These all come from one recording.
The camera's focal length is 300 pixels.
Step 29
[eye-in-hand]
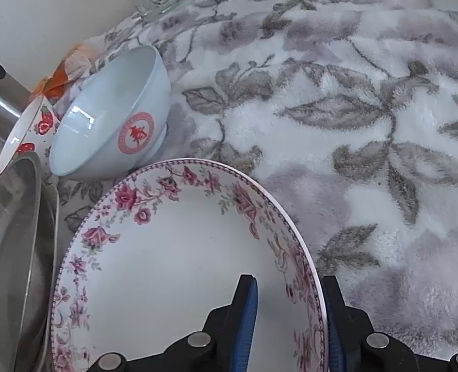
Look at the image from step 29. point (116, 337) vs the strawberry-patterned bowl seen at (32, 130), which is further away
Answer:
the strawberry-patterned bowl seen at (32, 130)
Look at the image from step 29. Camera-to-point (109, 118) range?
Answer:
~9.2 in
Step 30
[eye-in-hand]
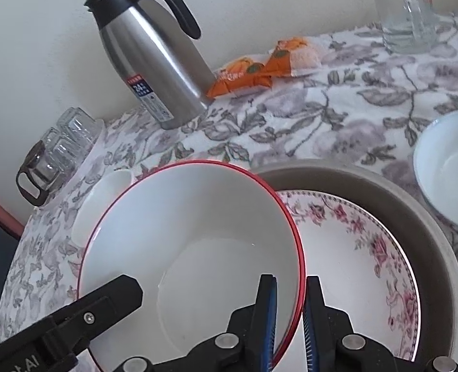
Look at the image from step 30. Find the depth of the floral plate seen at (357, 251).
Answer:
~7.0 in
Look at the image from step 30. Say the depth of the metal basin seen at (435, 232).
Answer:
~5.4 in
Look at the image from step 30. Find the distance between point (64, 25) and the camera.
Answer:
~21.3 in
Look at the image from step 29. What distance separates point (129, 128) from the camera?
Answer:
~6.5 in
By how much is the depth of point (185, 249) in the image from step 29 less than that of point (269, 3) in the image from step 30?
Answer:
12.1 in
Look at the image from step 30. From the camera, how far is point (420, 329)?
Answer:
~4.5 in
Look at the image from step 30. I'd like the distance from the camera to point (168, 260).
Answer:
~7.1 in
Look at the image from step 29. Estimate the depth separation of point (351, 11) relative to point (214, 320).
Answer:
~3.9 in
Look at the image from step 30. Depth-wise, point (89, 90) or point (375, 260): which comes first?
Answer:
point (375, 260)
